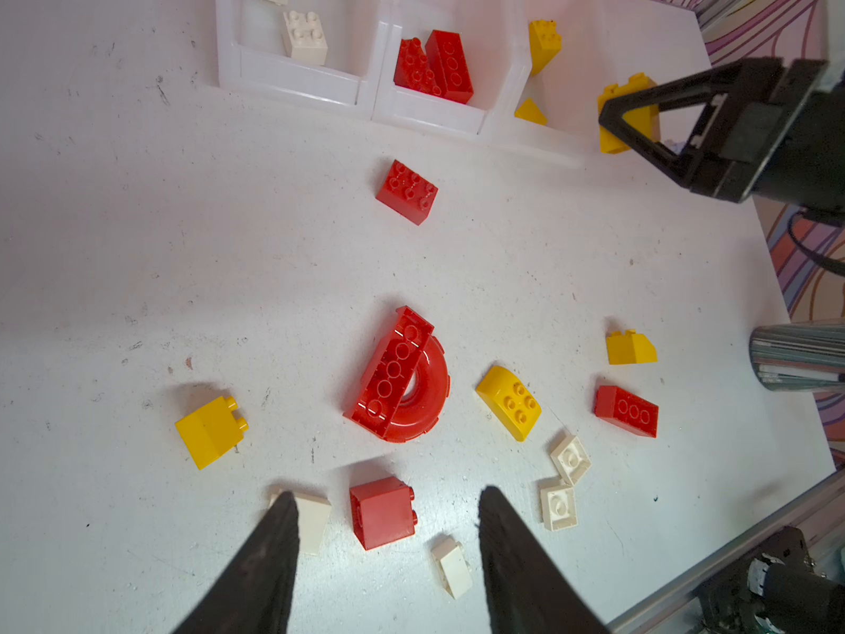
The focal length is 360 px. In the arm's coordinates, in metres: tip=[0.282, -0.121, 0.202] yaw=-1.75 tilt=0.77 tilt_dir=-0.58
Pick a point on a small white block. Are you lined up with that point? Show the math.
Small white block: at (447, 553)
Going straight down, the gripper lands at: (293, 440)
Error right in the image ~ 0.123 m
Error up in the image ~ -0.083 m
Image right, in the arm's axes = (cos(yaw), sin(yaw)) = (cos(-1.75), sin(-1.75)) = (-0.178, -0.984)
Image up, in the arm's axes = (-sin(yaw), cos(yaw)) = (0.984, -0.178)
Move = error right * image right + error up * image up = 0.123 * (-0.178, -0.984) + (-0.083) * (0.984, -0.178) = (-0.104, -0.106) m
New position = tip + move = (0.282, -0.121) + (-0.104, -0.106) = (0.178, -0.227) m
Length of the move = sqrt((-0.104)**2 + (-0.106)**2) = 0.148 m
Lined up (within 0.02 m)? 0.148 >= 0.02, so no
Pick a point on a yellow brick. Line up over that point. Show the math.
Yellow brick: at (503, 392)
Going straight down, the gripper lands at: (293, 440)
Error right in the image ~ 0.178 m
Error up in the image ~ 0.034 m
Image right, in the arm's axes = (cos(yaw), sin(yaw)) = (cos(-1.75), sin(-1.75)) = (-0.178, -0.984)
Image up, in the arm's axes = (-sin(yaw), cos(yaw)) = (0.984, -0.178)
Move = error right * image right + error up * image up = 0.178 * (-0.178, -0.984) + 0.034 * (0.984, -0.178) = (0.002, -0.181) m
New position = tip + move = (0.282, -0.121) + (0.002, -0.181) = (0.284, -0.302) m
Length of the move = sqrt(0.002**2 + (-0.181)**2) = 0.181 m
Lined up already (within 0.02 m)? 0.181 >= 0.02, so no
